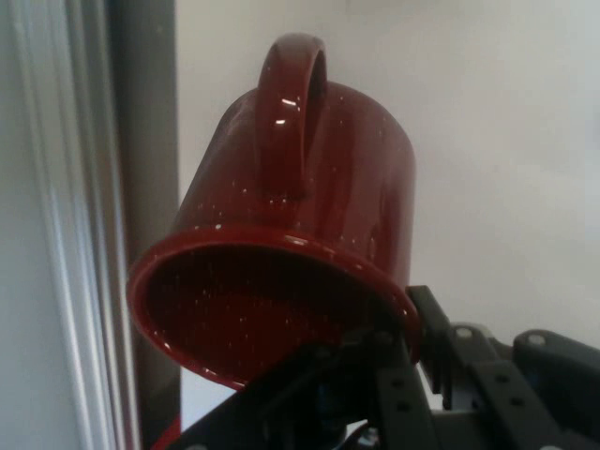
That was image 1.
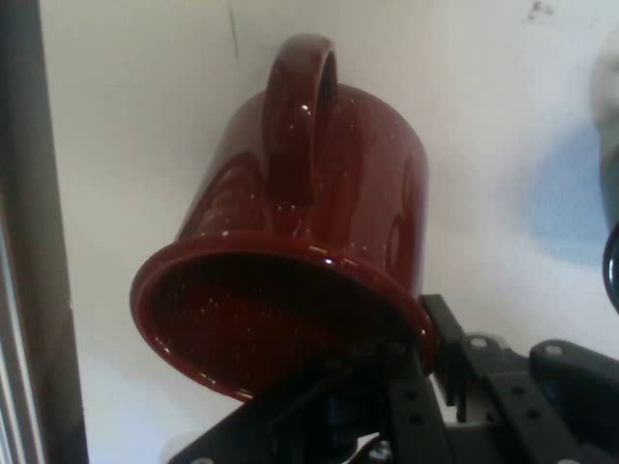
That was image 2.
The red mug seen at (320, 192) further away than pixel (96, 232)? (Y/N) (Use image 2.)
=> N
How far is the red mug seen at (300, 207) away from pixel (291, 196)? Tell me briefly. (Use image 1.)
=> ~0.4 cm
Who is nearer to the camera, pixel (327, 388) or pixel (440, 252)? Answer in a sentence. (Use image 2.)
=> The nearer one is pixel (327, 388).
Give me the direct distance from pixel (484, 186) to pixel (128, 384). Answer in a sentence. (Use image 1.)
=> I'd say 43.1 cm.
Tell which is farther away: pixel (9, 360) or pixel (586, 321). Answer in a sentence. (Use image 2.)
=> The more distant is pixel (9, 360).
